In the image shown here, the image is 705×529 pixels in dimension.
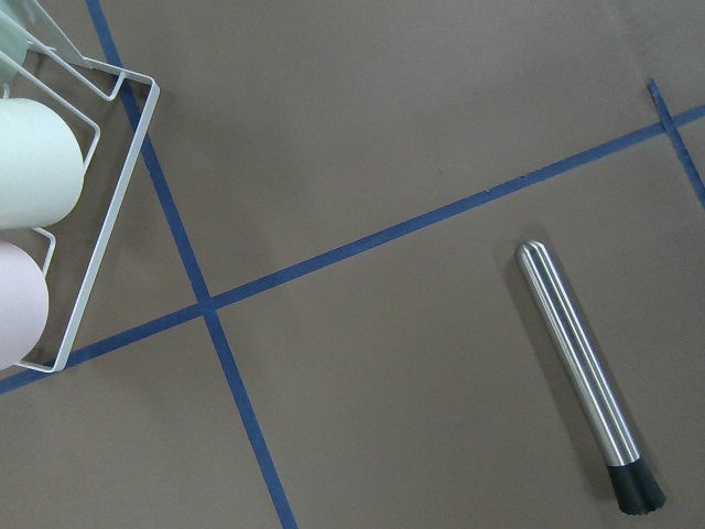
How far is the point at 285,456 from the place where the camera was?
37.2 cm

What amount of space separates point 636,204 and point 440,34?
21.0 centimetres

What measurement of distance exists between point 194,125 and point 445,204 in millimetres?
205

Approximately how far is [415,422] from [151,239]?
9.45 inches

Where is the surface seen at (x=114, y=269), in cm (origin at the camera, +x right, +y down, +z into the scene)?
(-17.7, 0.1, 38.0)

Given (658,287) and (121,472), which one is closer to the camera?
(121,472)

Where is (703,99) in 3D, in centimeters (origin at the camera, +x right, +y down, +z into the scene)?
(29.4, -14.1, 42.7)

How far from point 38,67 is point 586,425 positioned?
50.1 centimetres

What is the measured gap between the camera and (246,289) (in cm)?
38.5

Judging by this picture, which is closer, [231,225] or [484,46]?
[231,225]

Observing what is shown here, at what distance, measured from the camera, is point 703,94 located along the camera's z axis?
427mm

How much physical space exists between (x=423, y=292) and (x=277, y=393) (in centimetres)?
13.3

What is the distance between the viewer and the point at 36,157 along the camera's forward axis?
275 mm

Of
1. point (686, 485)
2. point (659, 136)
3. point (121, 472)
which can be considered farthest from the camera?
point (659, 136)

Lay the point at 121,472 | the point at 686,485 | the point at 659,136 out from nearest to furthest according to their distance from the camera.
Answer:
the point at 121,472 < the point at 686,485 < the point at 659,136

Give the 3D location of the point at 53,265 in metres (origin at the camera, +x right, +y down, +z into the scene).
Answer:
(-0.220, -0.002, 0.376)

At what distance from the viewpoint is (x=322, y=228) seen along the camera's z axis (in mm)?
394

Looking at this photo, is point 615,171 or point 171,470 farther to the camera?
point 615,171

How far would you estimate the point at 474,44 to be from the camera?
0.420 metres

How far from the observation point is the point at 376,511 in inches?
14.65

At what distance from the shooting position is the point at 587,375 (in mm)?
379

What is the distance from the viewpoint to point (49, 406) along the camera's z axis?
14.39 inches

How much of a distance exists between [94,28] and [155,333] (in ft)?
0.801
